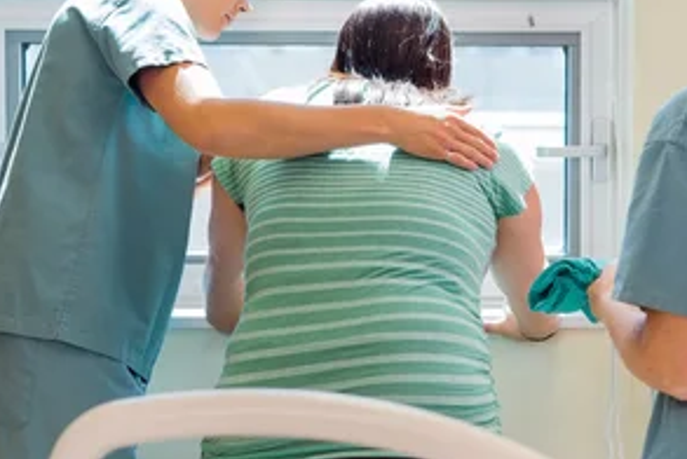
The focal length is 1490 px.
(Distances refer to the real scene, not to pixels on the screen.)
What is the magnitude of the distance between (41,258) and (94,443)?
735mm

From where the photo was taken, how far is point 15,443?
173 centimetres

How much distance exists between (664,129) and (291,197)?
48 centimetres

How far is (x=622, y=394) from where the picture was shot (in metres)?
2.15

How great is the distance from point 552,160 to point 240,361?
0.88m

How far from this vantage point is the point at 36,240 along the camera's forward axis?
174cm

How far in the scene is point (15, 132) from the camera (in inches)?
70.6

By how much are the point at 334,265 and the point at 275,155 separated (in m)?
0.14

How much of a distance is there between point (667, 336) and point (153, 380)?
3.44 feet

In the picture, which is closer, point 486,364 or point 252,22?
point 486,364

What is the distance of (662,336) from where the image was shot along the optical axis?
130 cm

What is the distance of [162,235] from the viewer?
184 centimetres

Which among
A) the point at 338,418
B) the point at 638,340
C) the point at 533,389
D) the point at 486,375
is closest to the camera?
the point at 338,418

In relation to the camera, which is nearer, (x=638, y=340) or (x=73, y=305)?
(x=638, y=340)

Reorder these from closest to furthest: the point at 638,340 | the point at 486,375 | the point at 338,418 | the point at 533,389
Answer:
the point at 338,418 < the point at 638,340 < the point at 486,375 < the point at 533,389

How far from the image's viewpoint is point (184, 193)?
1.85 metres

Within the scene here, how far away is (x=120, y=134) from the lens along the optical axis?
1787 millimetres

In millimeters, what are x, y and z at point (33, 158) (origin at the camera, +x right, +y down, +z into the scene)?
(-355, -83, 1748)

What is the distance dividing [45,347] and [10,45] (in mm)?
732

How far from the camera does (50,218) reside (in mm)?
1738

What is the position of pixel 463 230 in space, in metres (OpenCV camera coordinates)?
(0.13, 0.00, 1.63)

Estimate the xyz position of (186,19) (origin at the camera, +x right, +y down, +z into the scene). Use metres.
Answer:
(-0.18, -0.24, 1.73)
